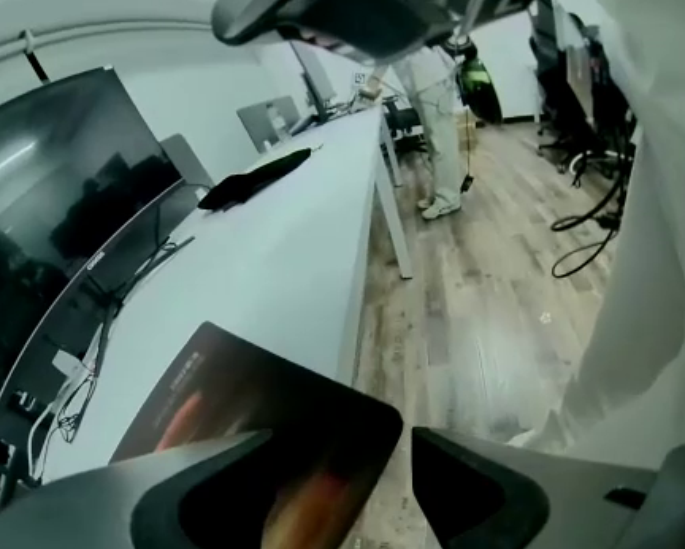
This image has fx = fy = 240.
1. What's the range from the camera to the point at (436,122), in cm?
128.7cm
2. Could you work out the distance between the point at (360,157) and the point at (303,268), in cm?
28.9cm
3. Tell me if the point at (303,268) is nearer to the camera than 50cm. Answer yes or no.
yes
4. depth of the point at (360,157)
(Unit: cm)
40.7cm
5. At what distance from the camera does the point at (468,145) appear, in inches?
97.0in
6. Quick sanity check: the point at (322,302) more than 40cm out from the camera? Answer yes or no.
no
